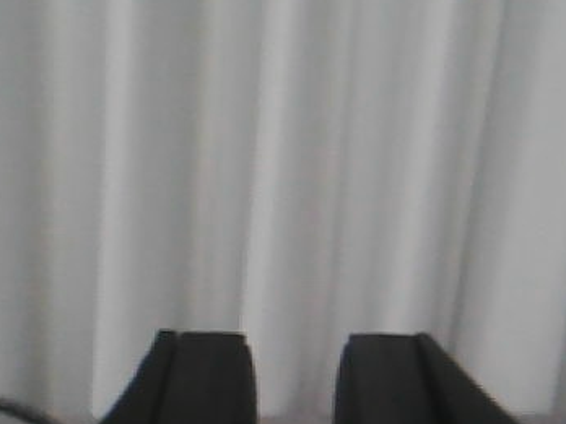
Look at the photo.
Measured in 3D, the distance from the spot at pixel (244, 95) to the spot at pixel (373, 380) is 562 mm.
In the real scene, the spot at pixel (322, 17) and the spot at pixel (147, 304) are separated by 292 mm, point to point.
The depth of the spot at pixel (184, 33) is 636 mm.
From the camera, the spot at pixel (202, 285) is more distant than the spot at pixel (373, 380) by 625 mm.
